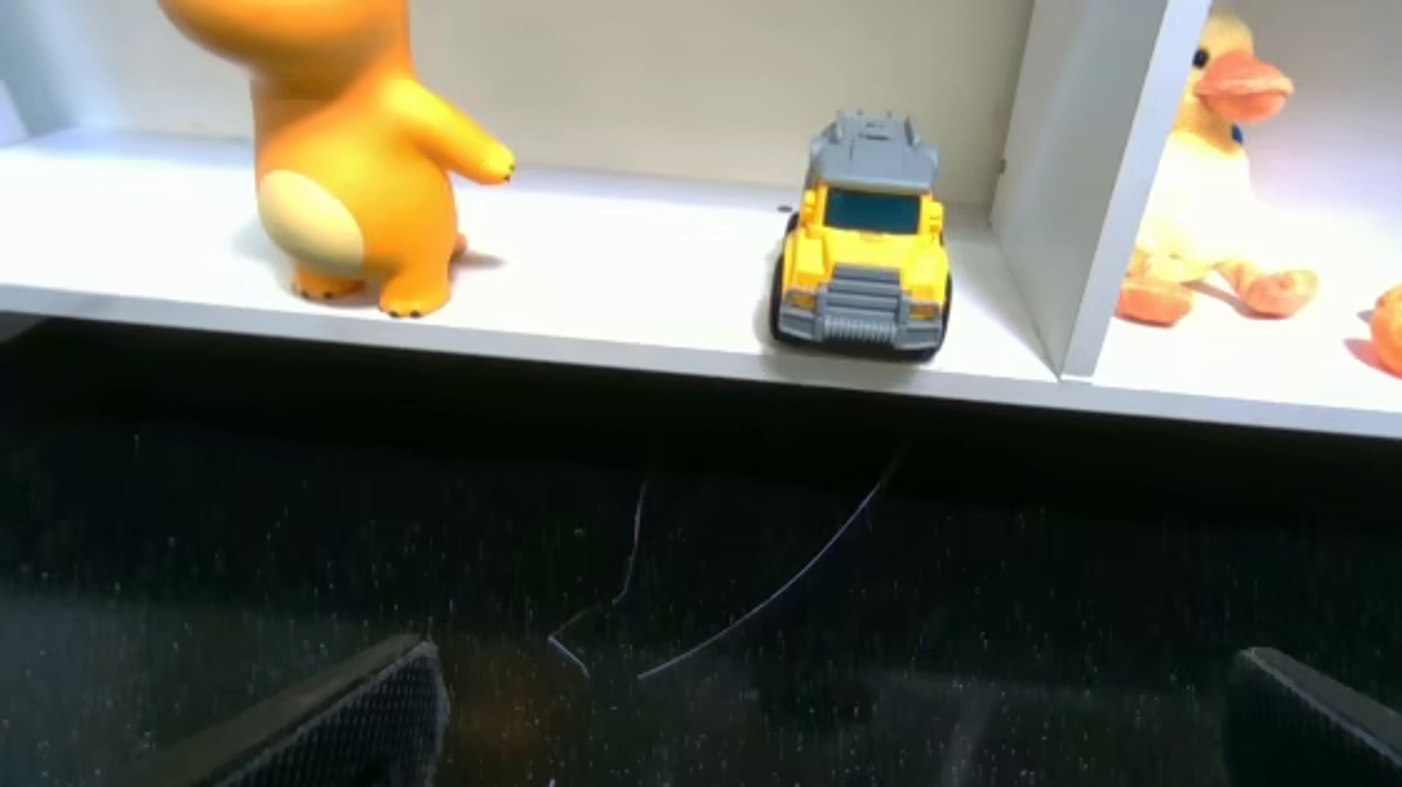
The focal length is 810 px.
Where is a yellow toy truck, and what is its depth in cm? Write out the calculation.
Pixel: (863, 283)
Endpoints: (787, 224), (943, 243)
Apparent span = sqrt((943 - 787)^2 + (243 - 224)^2) = 157 px
Real span ≈ 5.6 cm
Depth = focal length * real span / apparent span = 810 * 5.6 / 157 = 28.9 cm
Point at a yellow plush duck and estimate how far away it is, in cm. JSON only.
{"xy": [1203, 228], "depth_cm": 33.5}
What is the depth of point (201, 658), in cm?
28.0
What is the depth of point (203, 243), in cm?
33.6
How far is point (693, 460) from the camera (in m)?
0.40
